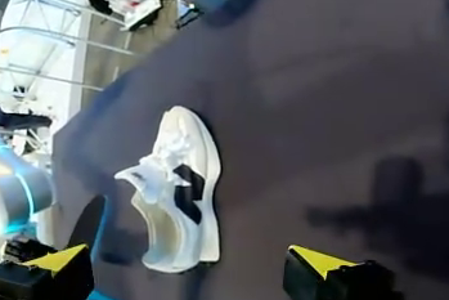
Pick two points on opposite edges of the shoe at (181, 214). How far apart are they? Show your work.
Actual size: about 21.8 cm
Opposite edges: (157, 136), (197, 262)
Apparent size = sqrt((197 - 157)^2 + (262 - 136)^2) = 132 px
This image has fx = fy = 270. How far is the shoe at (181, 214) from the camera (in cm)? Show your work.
Distance = focal length * actual size / apparent size = 270 * 21.8 / 132 = 44.6 cm
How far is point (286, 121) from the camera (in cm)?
38.5
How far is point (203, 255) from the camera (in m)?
0.431
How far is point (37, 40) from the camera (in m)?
3.280
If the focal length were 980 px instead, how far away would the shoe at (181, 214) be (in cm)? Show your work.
Distance = focal length * actual size / apparent size = 980 * 21.8 / 132 = 161.8 cm
